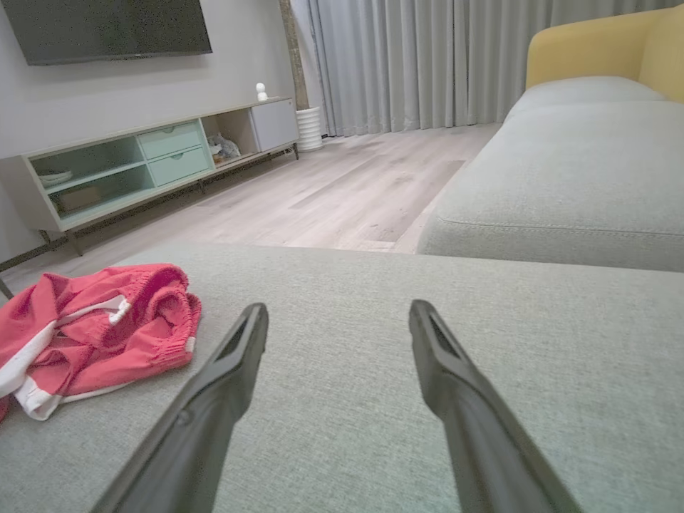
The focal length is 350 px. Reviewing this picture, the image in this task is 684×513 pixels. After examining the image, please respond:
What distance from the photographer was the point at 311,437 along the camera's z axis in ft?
0.572

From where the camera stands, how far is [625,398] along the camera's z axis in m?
0.167

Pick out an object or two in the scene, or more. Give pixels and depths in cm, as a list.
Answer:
- dark flat-screen TV (106, 28): 189.4 cm
- big grey fabric ottoman (519, 356): 20.4 cm

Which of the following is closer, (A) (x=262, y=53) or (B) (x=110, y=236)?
(B) (x=110, y=236)

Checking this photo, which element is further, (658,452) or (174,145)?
(174,145)

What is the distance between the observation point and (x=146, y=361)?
229 millimetres

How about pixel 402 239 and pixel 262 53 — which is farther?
pixel 262 53

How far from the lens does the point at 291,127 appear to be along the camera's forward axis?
2953 millimetres

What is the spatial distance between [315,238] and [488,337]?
124.1 cm

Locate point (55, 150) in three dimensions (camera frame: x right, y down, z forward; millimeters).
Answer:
(-1333, -495, 1617)

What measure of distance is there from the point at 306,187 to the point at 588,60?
184.0 centimetres

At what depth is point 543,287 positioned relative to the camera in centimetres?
27.7

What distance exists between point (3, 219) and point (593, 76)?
327.6 centimetres

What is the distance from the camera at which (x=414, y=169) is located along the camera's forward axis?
2.188 m

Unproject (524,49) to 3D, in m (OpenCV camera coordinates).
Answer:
(1.446, -1.638, 2.908)

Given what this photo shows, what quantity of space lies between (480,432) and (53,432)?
269 millimetres

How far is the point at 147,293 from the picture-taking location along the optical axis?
0.277 meters

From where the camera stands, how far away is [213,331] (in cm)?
27.6
